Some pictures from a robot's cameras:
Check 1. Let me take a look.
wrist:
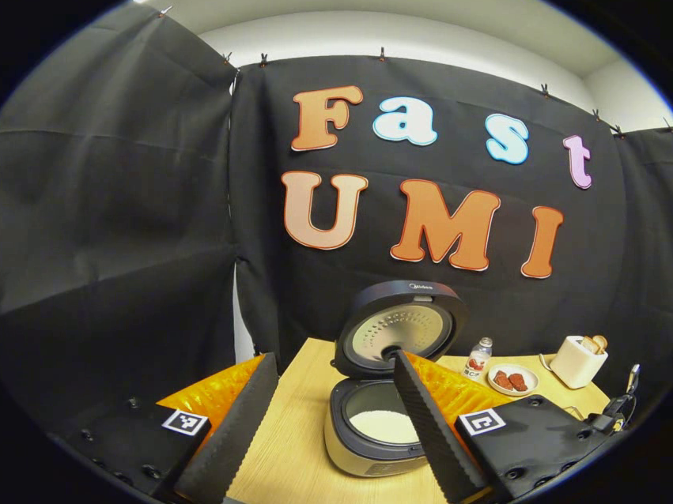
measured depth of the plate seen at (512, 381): 0.583 m.
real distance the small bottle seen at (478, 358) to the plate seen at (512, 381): 0.221 m.
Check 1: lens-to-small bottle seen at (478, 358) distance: 0.597 m.
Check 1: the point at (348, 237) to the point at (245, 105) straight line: 0.818 m.
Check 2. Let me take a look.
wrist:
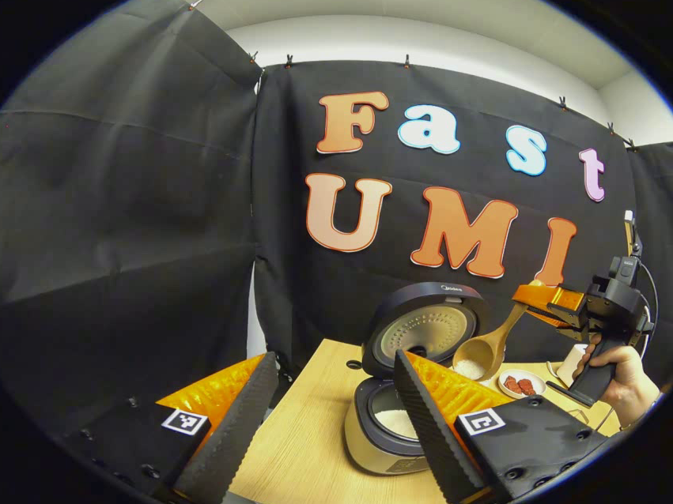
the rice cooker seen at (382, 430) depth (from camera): 0.314 m.
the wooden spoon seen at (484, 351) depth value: 0.314 m.
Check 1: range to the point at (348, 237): 0.907 m.
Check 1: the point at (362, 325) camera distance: 0.402 m.
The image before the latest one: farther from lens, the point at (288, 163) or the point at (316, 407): The point at (288, 163).
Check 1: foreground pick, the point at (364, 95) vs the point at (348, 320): The point at (348, 320).
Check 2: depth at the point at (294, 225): 1.047 m.
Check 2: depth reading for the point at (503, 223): 0.776 m.
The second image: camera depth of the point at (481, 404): 0.076 m.
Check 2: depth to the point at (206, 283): 0.766 m.
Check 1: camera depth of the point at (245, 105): 0.897 m.
